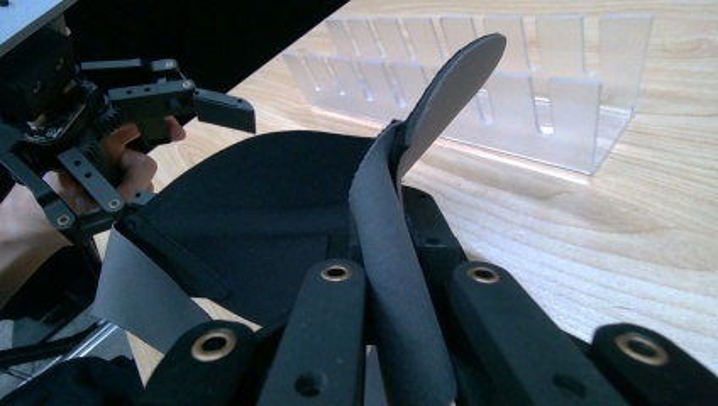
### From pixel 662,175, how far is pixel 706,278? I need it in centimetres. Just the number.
7

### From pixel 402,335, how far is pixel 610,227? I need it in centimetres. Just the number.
18

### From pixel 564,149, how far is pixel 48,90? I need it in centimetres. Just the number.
29

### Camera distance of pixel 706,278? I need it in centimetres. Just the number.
17

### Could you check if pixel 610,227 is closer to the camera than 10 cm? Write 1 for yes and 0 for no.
0

